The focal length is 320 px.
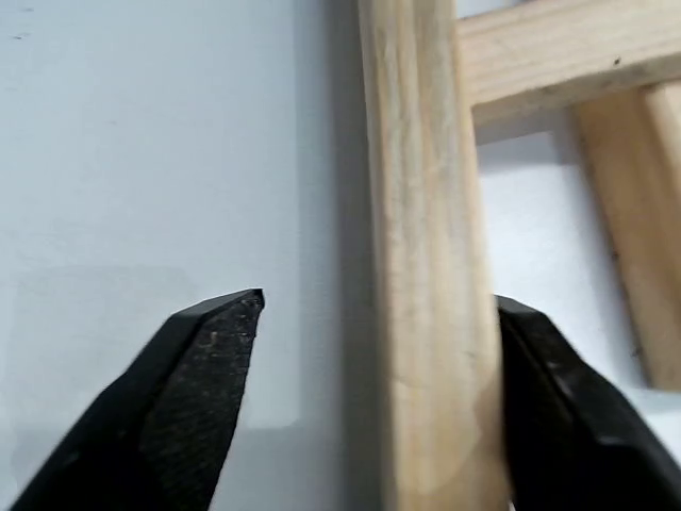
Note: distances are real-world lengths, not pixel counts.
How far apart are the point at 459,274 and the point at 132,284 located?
11.1 cm

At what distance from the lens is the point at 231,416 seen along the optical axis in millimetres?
79

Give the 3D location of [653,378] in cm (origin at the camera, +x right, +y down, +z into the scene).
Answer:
(9.4, 3.1, 9.9)

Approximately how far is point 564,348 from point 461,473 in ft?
0.103

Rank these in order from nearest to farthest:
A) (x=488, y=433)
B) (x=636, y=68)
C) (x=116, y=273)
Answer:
(x=488, y=433) → (x=636, y=68) → (x=116, y=273)

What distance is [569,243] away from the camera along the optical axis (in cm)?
10.8

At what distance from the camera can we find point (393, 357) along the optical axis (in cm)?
7.0

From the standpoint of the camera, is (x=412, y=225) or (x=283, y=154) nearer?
(x=412, y=225)

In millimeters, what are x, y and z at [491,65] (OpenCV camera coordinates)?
(37, -56, 85)

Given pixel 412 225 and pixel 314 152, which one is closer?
pixel 412 225

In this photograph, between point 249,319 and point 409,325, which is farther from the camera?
point 249,319

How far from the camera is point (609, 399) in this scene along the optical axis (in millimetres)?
56

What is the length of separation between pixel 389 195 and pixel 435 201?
0.011 metres

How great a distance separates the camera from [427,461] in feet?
0.212

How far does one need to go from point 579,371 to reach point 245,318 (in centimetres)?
7.7

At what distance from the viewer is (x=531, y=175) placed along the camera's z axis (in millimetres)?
112

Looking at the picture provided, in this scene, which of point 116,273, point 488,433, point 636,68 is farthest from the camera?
point 116,273

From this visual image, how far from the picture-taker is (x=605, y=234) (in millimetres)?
109

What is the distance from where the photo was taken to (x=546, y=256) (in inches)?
4.23

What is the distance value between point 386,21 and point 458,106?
3.4 cm

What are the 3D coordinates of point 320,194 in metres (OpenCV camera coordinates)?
(-0.011, -0.030, 0.117)

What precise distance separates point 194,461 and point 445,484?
50 mm

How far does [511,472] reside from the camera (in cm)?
6.8
